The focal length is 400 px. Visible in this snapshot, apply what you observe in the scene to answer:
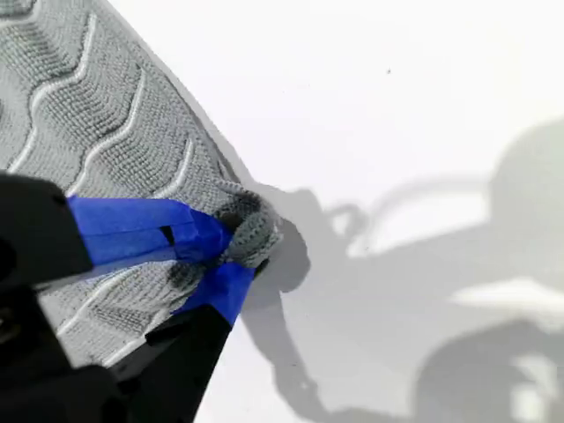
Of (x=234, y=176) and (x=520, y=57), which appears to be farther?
(x=234, y=176)

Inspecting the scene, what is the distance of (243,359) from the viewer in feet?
0.595

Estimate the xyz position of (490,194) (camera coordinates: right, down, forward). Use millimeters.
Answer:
(65, -5, 127)

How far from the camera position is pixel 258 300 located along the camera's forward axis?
0.170m

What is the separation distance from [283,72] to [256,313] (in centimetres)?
9.9

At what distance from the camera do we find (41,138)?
16.1cm

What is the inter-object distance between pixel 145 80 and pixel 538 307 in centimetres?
16.1

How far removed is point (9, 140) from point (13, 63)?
32 millimetres

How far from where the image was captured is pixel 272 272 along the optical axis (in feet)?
0.537

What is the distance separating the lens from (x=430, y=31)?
0.393 feet

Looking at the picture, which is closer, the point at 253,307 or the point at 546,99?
the point at 546,99

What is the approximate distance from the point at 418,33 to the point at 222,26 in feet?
0.220

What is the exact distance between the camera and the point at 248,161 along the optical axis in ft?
0.503

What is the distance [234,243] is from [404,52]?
0.081 metres

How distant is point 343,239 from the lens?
0.148 metres

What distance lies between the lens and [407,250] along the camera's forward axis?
14.1 centimetres

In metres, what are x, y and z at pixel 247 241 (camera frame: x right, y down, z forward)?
(-0.013, 0.010, 0.132)

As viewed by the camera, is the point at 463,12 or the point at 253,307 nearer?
the point at 463,12

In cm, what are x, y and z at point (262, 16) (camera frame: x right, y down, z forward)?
(-0.8, -6.6, 13.6)

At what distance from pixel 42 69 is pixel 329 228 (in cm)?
12.6

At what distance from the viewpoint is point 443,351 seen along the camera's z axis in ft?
0.481
